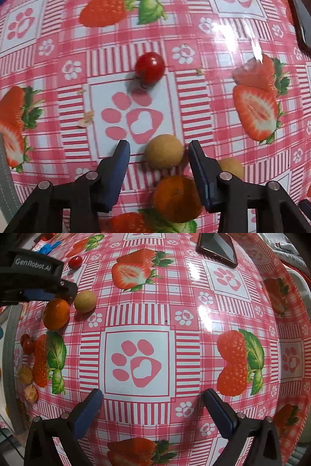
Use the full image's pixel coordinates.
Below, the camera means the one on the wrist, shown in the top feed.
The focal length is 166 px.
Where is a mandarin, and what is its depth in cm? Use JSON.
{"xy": [176, 199], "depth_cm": 9.7}
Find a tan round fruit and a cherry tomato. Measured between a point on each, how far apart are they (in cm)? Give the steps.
Tan round fruit: pixel (164, 152), depth: about 10.7 cm
Cherry tomato: pixel (150, 68), depth: about 11.5 cm
Difference across the image: about 5.8 cm
Depth difference = 11.5 - 10.7 = 0.8 cm
Distance = sqrt(difference across the image^2 + depth difference^2) = sqrt(5.8^2 + 0.8^2) = 5.9 cm
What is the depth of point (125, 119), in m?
0.130
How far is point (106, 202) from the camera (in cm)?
6.2
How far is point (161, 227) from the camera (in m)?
0.122
